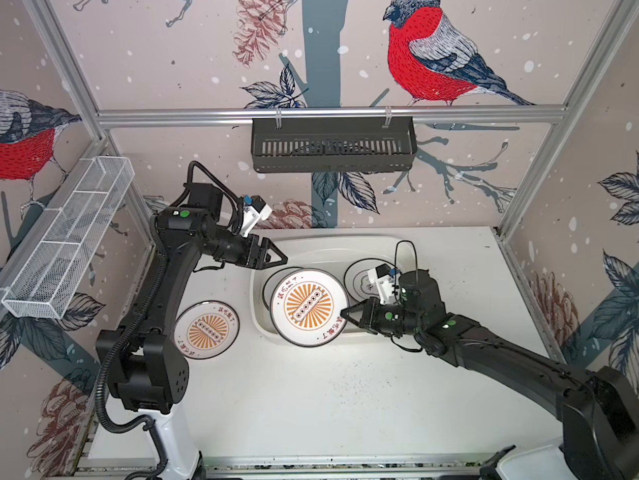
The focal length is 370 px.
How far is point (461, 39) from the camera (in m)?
0.841
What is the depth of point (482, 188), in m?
1.150
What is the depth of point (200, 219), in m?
0.604
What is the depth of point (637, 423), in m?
0.443
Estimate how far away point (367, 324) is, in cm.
72.0
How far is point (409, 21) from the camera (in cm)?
81.6
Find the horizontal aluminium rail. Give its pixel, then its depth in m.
(32, 112), 0.771 m
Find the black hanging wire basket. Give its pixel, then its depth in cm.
(299, 144), 108.0 cm
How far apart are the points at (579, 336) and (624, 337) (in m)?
0.149
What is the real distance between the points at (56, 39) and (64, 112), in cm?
14.9
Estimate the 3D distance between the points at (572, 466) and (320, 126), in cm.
83.3
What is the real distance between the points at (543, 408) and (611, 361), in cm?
48.3
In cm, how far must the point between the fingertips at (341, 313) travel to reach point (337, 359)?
18.3
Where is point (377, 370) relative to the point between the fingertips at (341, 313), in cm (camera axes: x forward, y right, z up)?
10.4, 10.0, -15.6
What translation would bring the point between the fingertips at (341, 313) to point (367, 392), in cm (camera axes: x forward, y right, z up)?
7.4, 6.9, -20.1
